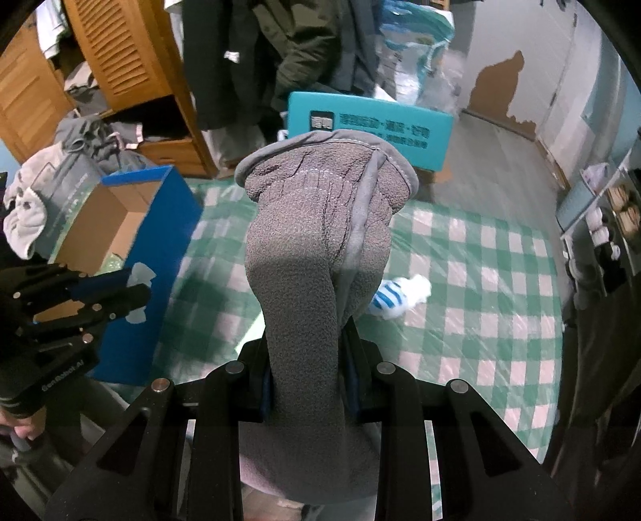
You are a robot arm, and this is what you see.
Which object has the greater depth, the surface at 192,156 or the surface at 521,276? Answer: The surface at 192,156.
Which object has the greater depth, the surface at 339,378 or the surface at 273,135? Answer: The surface at 273,135.
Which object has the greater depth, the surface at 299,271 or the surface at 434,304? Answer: The surface at 434,304.
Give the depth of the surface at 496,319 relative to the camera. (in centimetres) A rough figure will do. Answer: 27 cm.
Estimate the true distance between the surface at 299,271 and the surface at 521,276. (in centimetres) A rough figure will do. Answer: 40 cm.
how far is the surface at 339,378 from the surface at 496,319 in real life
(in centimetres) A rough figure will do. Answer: 32 cm.
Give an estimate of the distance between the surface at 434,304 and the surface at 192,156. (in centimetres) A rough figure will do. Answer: 93 cm.
